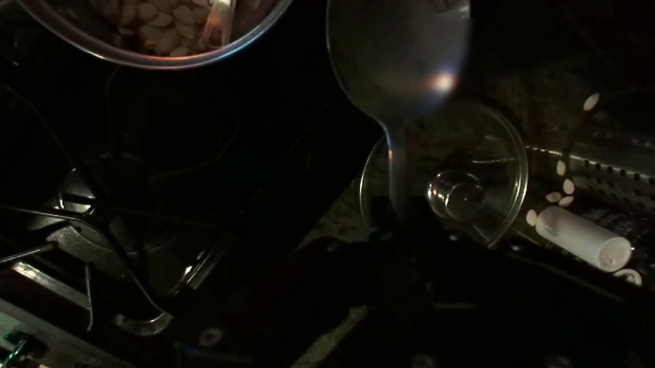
Between the spot at x=104, y=183 and the spot at x=55, y=23, which is nearer the lens?
spot at x=55, y=23
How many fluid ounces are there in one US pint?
16 fluid ounces
So how far away from us is the white cylinder seen at x=577, y=235 in this picture? Measure in m. Leave out the unit.
0.394
Tell which is farther away: the spot at x=429, y=194 or the silver ladle seen at x=396, y=71.
spot at x=429, y=194
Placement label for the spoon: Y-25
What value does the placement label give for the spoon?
The placement label for the spoon gives the value Y-25.
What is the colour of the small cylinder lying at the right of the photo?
The small cylinder is white.
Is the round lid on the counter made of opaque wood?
No, the round lid is transparent rather than opaque wood.
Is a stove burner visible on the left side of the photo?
Yes, a stove burner is visible on the left side.
